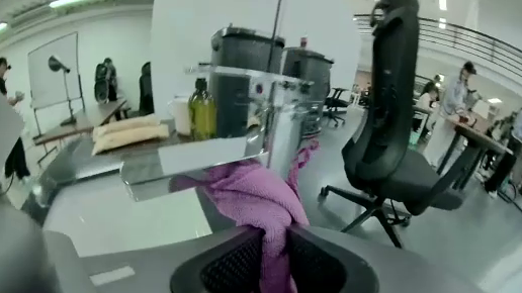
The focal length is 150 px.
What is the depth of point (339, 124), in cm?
289.4
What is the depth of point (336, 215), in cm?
88.0
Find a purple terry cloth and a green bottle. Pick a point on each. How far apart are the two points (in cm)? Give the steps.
Purple terry cloth: at (277, 206), depth: about 10.4 cm
Green bottle: at (200, 102), depth: about 30.6 cm
Gap across the image: about 21.5 cm
Depth gap = 30.6 - 10.4 = 20.2 cm
Straight-line distance = sqrt(gap across the image^2 + depth gap^2) = sqrt(21.5^2 + 20.2^2) = 29.5 cm
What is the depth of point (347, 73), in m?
3.064
